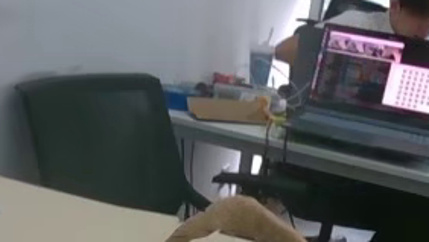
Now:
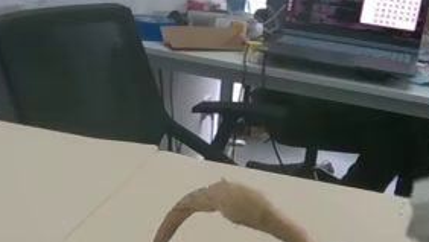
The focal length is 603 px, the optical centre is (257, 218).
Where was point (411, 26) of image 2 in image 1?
out of view
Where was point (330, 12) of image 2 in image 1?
[353, 93]
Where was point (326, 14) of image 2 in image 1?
[349, 94]
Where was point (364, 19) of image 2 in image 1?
[386, 100]
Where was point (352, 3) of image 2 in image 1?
[374, 85]
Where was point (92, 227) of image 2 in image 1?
out of view
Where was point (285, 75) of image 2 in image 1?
[306, 151]
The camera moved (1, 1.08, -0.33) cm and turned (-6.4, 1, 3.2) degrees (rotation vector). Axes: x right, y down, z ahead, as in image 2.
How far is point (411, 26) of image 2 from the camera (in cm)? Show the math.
In image 1: out of view, so can't triangulate
Estimated depth ≈ 119.5 cm
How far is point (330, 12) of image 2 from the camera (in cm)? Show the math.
In image 1: (353, 93)
Lens distortion: small
Corrected for the turn = (353, 93) rotated by (6.4, -1, -3.2) degrees = (336, 16)
Disparity in x = 336 − 330 = 6 px, too small to triangulate
Estimated depth ≈ 121.0 cm
